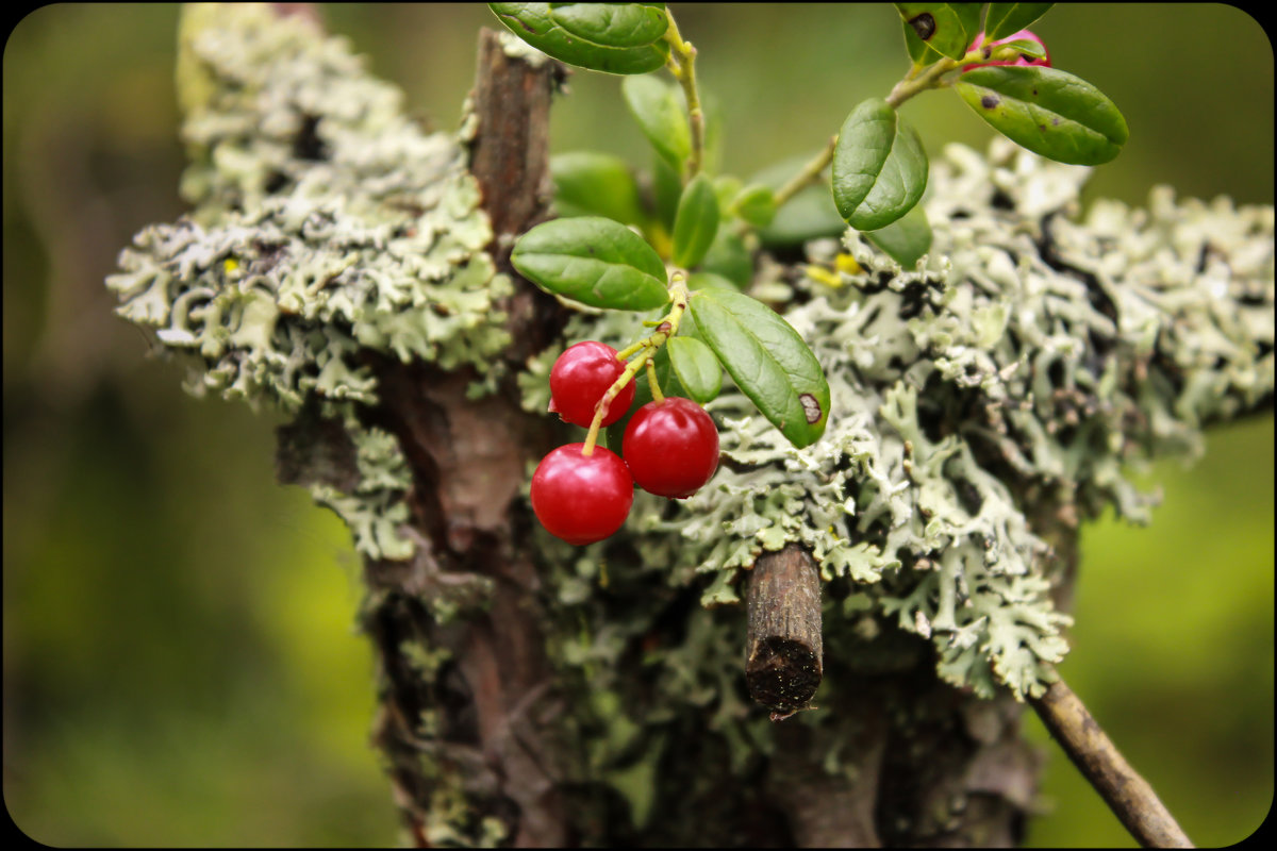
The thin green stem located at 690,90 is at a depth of 3.8 in.
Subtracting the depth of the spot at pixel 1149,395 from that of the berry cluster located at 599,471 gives -1.8 in.
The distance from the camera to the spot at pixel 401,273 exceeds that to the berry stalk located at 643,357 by 1.0 in.
